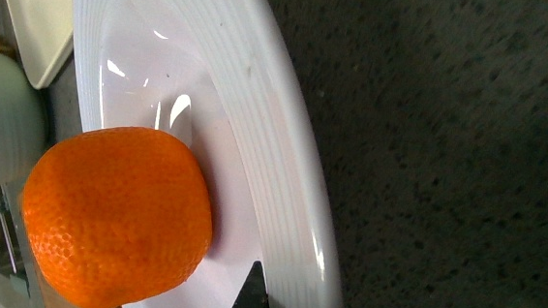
Prompt: How far is the orange located at (117,215) from the plate located at (219,65) (centimeters)? Round it. Reply in plain English.
Response: My estimate is 7 cm.

Prompt: To pick up the orange, how wide is it across (centimeters)? Round it. Reply in plain English.
Response: 7 cm, roughly.

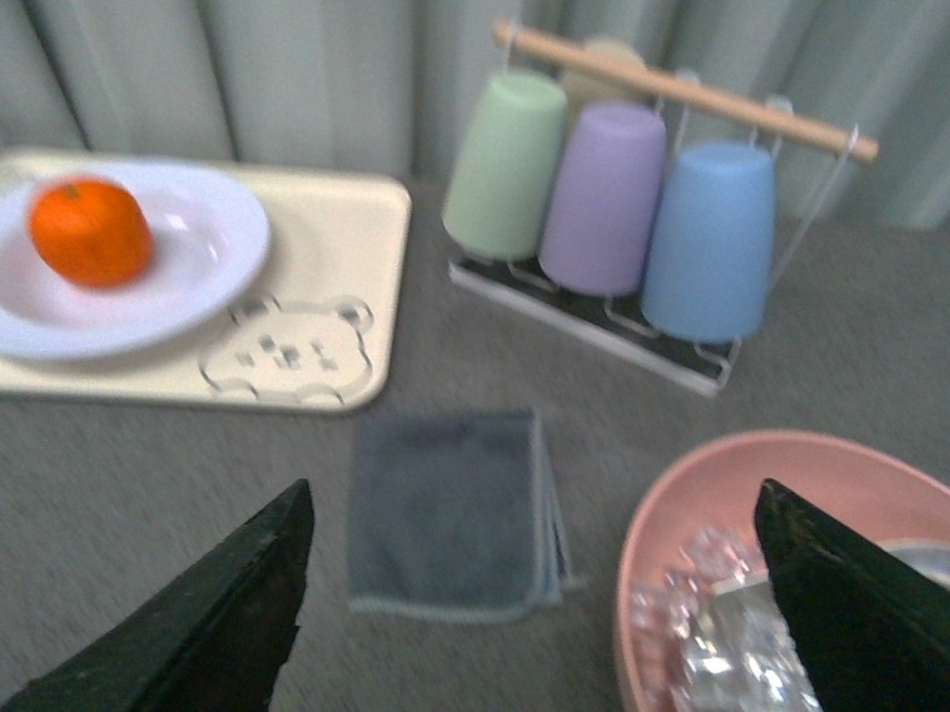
Prompt: How far is the grey cloth located at (451,513) from the pink basin located at (707,487) (centimeters)? Round it. Reply in plain English.
Response: My estimate is 14 cm.

Prompt: To pick up the grey cloth, how wide is it across (centimeters)? Round it. Reply in plain English.
Response: 12 cm, roughly.

